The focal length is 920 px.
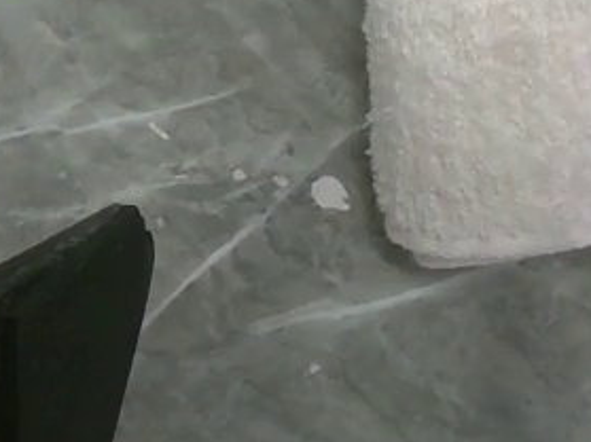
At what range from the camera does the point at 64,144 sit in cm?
18.2

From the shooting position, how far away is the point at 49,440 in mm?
113

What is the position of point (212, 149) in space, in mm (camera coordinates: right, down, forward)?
(-16, -14, 184)

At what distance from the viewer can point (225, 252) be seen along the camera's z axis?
0.19m

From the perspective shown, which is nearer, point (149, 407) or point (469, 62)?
point (469, 62)

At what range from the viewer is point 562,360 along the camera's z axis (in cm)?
20.0

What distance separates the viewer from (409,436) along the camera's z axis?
204 millimetres

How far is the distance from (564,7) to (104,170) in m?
0.09

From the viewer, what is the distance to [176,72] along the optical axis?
179mm

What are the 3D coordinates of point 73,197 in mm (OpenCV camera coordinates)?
(-42, -5, 185)

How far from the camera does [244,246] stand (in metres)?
0.19

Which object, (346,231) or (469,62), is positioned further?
(346,231)

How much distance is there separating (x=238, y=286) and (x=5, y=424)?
9.3cm

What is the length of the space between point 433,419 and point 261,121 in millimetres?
76

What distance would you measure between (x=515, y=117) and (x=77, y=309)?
0.09 metres

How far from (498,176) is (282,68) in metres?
0.05

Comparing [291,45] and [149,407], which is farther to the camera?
[149,407]

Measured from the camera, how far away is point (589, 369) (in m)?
0.20

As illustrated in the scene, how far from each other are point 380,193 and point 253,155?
2.6 cm

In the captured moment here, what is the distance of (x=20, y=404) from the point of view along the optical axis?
0.10 meters

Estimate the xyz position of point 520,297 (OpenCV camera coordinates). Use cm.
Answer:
(4.8, 1.6, 19.6)
